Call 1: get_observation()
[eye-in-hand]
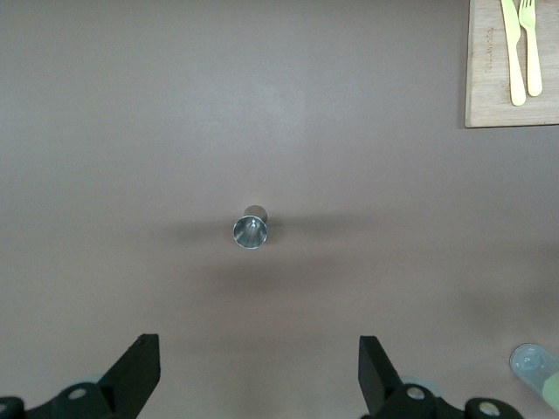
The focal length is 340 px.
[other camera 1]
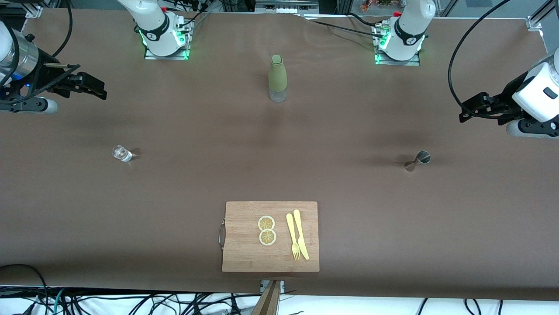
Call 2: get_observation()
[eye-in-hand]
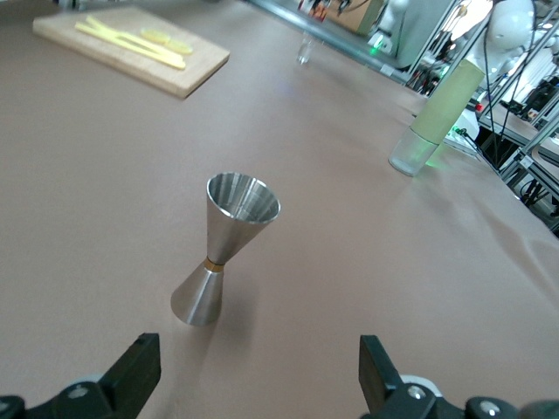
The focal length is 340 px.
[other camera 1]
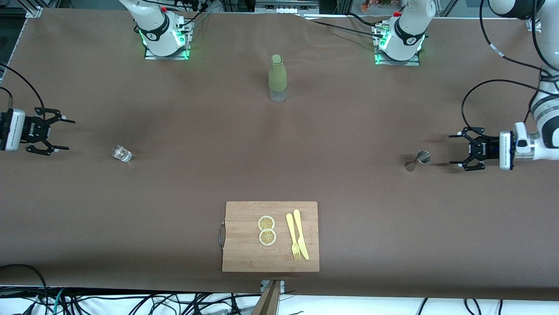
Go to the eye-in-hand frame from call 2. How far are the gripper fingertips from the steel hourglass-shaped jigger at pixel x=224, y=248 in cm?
around 7.1 cm
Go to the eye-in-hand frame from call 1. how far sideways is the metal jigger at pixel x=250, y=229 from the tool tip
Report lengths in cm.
left: 3.6 cm
